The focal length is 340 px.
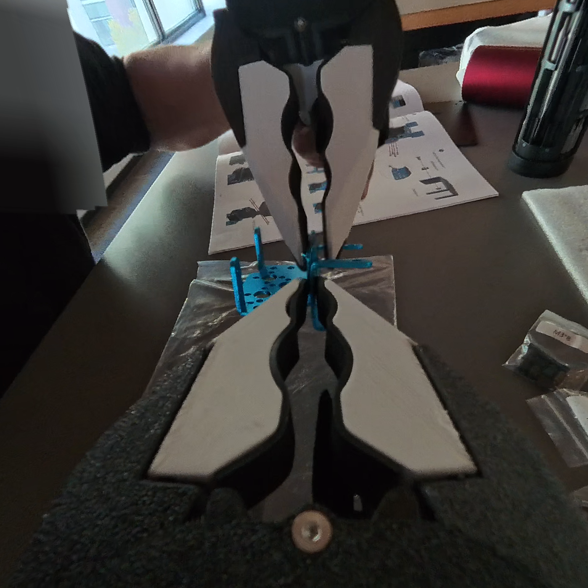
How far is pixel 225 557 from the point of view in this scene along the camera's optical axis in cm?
4.7

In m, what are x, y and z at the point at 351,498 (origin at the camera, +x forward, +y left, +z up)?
(0.170, -0.031, -0.108)

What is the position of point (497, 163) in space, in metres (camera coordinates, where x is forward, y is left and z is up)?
(0.358, -0.219, 0.138)

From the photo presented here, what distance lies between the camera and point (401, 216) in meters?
0.327

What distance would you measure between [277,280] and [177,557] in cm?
13.5

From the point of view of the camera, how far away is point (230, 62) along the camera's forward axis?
0.175m

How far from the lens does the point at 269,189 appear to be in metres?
0.164

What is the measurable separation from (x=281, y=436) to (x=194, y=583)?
0.093 feet

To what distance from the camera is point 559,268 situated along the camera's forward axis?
0.811 feet

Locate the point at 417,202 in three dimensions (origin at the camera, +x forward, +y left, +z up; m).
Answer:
(0.337, -0.125, 0.090)

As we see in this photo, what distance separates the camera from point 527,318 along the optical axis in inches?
8.77

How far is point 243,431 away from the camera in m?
0.070

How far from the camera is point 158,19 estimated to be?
3.289 meters

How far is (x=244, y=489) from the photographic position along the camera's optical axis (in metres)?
0.067

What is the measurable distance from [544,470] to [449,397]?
0.86 inches

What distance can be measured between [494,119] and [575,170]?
140 millimetres

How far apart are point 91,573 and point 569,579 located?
0.231 ft
